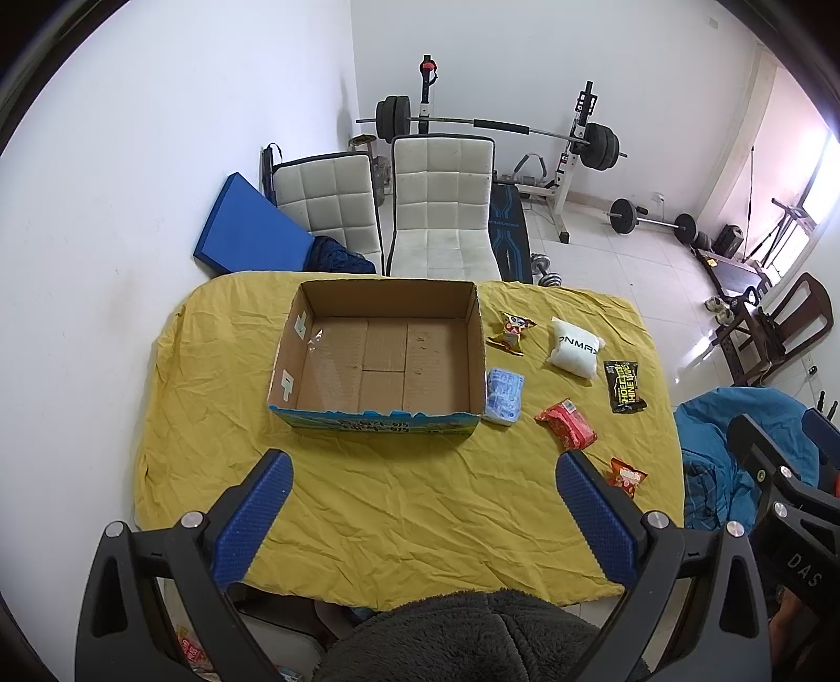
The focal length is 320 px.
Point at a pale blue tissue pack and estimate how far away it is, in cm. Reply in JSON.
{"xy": [503, 394], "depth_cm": 53.5}
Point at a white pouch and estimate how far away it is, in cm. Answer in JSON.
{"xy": [575, 347], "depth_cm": 56.3}
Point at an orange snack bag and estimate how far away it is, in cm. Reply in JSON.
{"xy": [627, 476], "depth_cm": 43.8}
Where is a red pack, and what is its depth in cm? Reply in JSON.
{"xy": [566, 423], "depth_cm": 50.1}
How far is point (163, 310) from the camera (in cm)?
56.2
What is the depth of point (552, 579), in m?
0.395
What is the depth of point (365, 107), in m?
1.677
